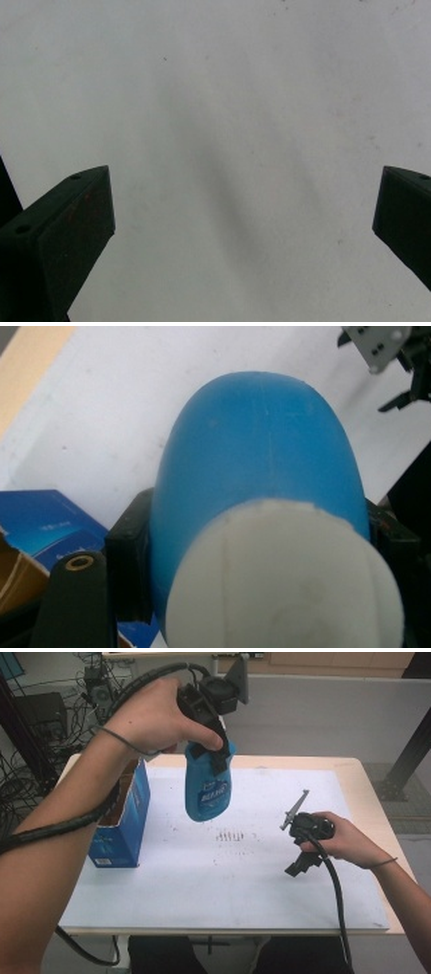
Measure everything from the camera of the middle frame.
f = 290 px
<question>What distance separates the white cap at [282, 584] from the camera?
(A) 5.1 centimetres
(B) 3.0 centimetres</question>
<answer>A</answer>
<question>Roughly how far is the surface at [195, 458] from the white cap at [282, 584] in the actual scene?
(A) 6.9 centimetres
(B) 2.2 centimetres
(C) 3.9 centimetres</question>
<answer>C</answer>
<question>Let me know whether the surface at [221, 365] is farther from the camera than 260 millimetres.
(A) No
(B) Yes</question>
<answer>B</answer>
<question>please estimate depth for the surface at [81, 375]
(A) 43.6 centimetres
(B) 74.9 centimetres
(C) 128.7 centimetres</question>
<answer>A</answer>
